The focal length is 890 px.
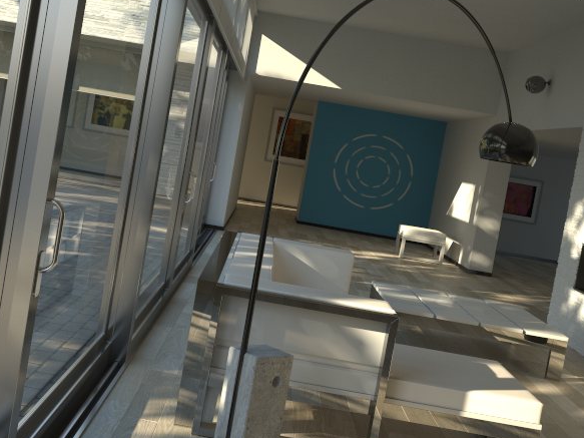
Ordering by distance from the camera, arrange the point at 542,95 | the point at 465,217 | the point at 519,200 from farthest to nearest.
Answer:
the point at 519,200
the point at 465,217
the point at 542,95

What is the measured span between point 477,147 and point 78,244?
1025 centimetres

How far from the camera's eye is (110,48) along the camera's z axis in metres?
3.47

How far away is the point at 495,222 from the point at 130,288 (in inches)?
337

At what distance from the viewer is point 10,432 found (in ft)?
9.05

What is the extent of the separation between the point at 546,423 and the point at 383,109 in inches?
415

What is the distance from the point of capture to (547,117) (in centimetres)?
995

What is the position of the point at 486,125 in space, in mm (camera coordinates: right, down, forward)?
(2754, -1327, 12732)

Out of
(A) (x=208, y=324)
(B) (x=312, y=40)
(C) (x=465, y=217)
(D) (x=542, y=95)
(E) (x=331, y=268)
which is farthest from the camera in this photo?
(C) (x=465, y=217)

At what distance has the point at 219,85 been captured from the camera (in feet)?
27.1

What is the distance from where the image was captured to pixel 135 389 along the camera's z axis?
4.25 meters

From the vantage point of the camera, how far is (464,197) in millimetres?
13371

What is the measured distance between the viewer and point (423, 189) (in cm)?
1575

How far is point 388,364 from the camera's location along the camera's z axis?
12.3 feet

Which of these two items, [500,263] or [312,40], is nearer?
[312,40]

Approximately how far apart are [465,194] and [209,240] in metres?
4.43

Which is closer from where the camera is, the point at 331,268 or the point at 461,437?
the point at 461,437

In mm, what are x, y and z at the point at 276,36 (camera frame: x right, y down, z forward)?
(-206, -2497, 12079)

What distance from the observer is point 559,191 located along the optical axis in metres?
16.9

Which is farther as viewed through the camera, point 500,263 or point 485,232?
point 500,263

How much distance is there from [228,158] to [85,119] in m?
8.97

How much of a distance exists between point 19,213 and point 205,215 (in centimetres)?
957

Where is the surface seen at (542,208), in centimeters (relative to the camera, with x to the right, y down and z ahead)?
(468, -20, 1692)
